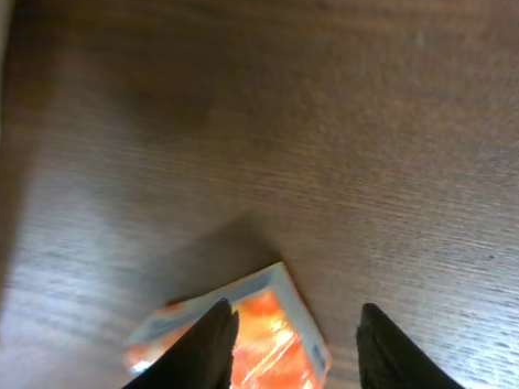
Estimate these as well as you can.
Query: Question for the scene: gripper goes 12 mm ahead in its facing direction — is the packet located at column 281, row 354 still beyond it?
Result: Yes.
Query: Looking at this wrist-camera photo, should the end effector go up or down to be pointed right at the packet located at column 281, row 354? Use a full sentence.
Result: To point straight at the packet located at column 281, row 354, the robot's hand shifts in its camera picture down.
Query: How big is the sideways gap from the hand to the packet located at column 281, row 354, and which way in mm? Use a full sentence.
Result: With respect to the gripper tips, the lateral displacement of the packet located at column 281, row 354 is 5 mm left.
